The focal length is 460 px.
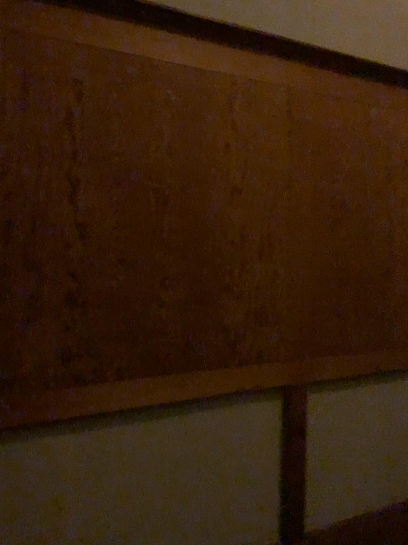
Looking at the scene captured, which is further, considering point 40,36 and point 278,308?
point 278,308

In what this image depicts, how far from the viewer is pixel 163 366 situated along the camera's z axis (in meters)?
1.66

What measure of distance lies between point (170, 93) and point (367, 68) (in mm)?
990

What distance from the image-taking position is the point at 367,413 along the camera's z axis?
2207mm

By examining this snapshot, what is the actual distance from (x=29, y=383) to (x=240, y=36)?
145 centimetres

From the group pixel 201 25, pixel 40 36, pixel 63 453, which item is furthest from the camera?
pixel 201 25

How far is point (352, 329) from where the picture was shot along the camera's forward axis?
210 centimetres

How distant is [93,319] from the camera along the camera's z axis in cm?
152

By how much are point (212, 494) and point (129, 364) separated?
2.17 feet

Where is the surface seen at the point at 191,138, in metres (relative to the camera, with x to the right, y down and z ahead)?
(-0.04, -0.47, 1.67)

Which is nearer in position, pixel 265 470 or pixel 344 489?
pixel 265 470

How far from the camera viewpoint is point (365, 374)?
7.13 feet

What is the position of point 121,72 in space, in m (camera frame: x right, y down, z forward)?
(-0.28, -0.65, 1.53)

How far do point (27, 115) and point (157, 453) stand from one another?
49.0 inches

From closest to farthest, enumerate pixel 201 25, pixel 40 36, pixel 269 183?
1. pixel 40 36
2. pixel 201 25
3. pixel 269 183

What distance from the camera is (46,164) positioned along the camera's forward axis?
1.43 metres

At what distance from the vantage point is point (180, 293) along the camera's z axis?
5.51 ft

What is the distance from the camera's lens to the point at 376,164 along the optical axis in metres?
2.13

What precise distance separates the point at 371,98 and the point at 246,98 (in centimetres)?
69

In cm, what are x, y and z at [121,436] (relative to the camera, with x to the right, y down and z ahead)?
(-29, 60, 162)

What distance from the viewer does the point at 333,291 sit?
2025mm

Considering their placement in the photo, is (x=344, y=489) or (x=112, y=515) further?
(x=344, y=489)

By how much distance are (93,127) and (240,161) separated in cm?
58
